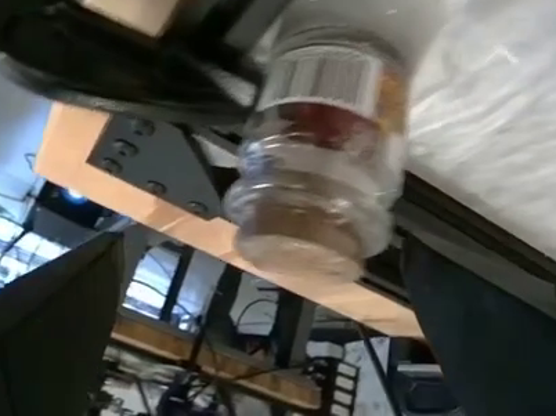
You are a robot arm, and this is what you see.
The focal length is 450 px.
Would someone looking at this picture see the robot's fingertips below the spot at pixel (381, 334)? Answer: No.
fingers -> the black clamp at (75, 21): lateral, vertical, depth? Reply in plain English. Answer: 4.7cm to the left, 5.3cm up and 1.9cm forward, relative to the hand.
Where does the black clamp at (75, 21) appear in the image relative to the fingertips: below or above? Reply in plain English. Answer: In the image, the black clamp at (75, 21) is above the fingertips.
